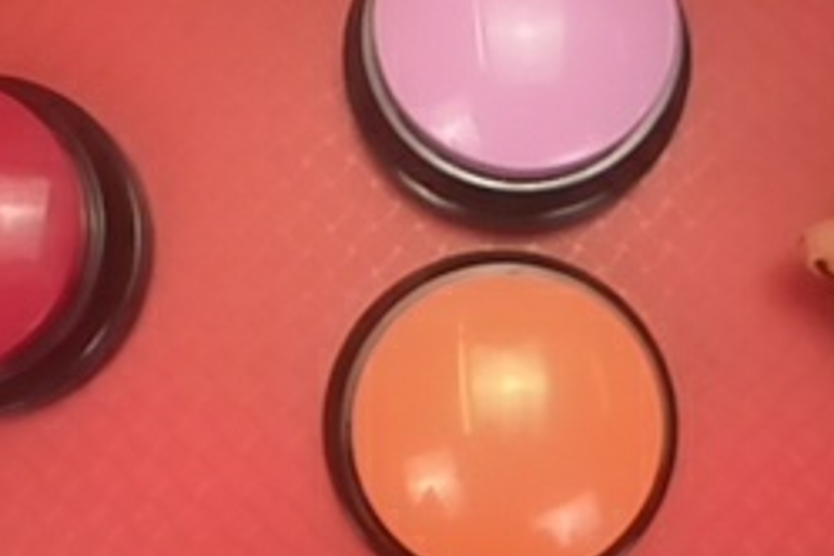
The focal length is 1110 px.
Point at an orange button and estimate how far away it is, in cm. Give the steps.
Pixel: (500, 423)
Edge pixels: (326, 428), (674, 428)
Size in pixels = 674 − 326 = 348 px
Actual size ≈ 8.0 cm
Distance = focal length × actual size / size in pixels = 1110 × 8.0 / 348 = 25.5 cm
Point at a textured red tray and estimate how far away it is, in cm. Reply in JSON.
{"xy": [38, 547], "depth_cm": 28.0}
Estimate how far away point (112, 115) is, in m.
0.284
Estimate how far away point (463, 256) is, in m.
0.273
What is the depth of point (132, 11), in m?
0.285
